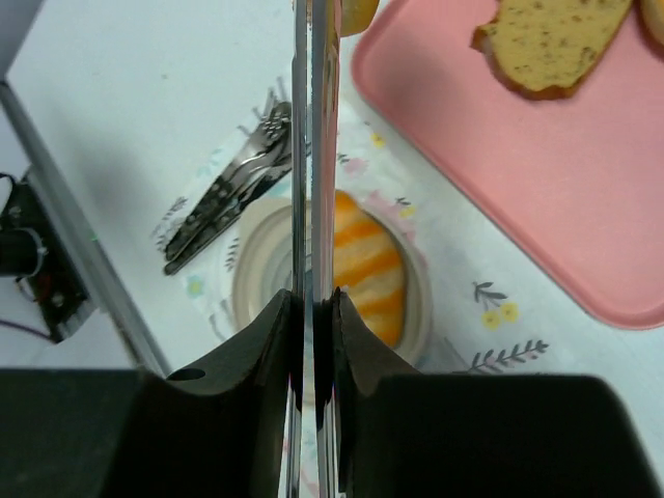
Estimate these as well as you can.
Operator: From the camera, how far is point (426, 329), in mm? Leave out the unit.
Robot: 316
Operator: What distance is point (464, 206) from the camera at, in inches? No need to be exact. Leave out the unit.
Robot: 13
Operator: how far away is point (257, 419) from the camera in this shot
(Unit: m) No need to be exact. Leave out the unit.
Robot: 0.07
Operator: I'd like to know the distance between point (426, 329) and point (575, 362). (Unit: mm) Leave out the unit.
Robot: 106
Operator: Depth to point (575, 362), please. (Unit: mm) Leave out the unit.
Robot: 287
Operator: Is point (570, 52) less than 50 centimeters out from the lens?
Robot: Yes
